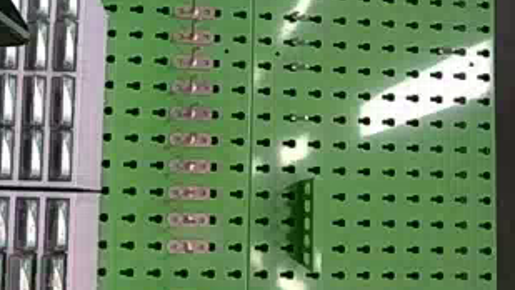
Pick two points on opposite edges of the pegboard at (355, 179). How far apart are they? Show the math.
Actual span ≈ 75.7 cm
Endpoints: (104, 179), (494, 179)
Span in pixels = 494 - 104 = 390 px
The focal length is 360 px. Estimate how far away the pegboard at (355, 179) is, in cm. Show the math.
Distance = focal length * actual span / span in pixels = 360 * 75.7 / 390 = 69.9 cm
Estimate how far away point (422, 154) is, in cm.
69.8
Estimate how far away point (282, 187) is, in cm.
68.1
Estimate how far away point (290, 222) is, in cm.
68.7
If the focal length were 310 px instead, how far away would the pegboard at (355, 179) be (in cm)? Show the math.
Distance = focal length * actual span / span in pixels = 310 * 75.7 / 390 = 60.2 cm
